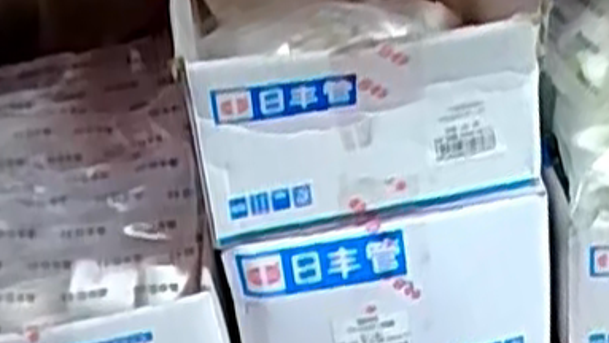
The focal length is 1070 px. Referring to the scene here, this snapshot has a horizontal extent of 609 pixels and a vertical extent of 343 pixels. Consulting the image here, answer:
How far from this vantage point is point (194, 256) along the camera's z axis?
26.18 inches

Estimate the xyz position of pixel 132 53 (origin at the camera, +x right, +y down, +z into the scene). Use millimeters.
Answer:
(-140, -97, 890)

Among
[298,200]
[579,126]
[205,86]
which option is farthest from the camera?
[579,126]

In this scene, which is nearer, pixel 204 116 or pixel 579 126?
pixel 204 116

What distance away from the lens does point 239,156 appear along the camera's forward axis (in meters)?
0.587

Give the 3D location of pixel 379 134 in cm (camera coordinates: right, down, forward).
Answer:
(4.2, -2.1, 59.4)

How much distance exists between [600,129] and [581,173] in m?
0.044

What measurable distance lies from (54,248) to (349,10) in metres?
0.232

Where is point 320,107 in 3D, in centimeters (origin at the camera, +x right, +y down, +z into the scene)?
(0.9, -3.5, 57.8)

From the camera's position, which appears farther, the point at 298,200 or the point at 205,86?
the point at 298,200

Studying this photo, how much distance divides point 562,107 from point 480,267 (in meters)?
0.142

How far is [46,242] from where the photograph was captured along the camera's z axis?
0.654m

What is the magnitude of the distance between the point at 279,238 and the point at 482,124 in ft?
0.445

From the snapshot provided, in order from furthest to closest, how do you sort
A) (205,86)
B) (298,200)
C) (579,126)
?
(579,126)
(298,200)
(205,86)

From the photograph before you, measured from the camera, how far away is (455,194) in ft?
2.056

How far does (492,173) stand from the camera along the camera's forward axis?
62.4 cm

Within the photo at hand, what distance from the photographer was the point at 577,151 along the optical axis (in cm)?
65.3

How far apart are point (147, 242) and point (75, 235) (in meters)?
0.042

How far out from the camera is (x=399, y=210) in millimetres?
623

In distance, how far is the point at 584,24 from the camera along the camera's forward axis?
2.258 feet

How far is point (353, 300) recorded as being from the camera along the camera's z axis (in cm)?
64.1

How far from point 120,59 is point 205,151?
35.1 cm

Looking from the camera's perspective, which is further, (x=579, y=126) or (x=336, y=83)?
(x=579, y=126)
